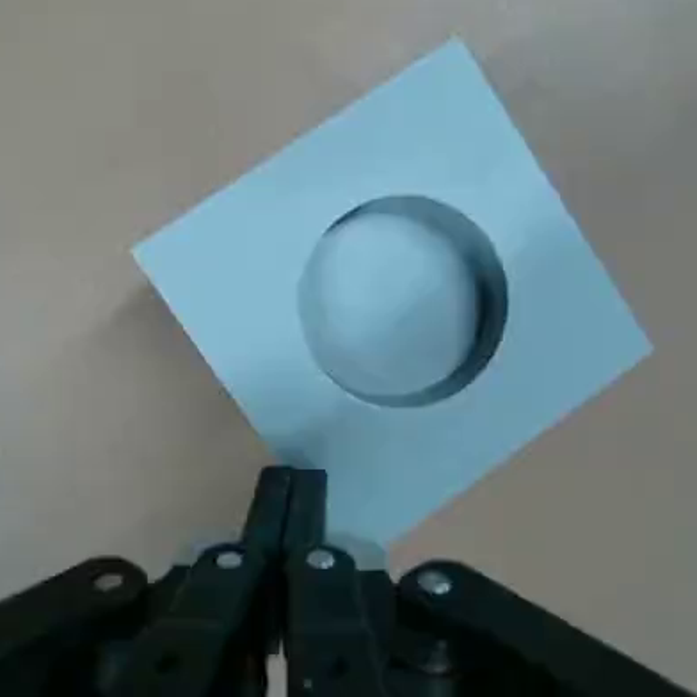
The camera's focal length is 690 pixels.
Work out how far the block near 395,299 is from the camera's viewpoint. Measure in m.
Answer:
0.173 m.
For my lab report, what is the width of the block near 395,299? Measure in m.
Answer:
0.089 m.
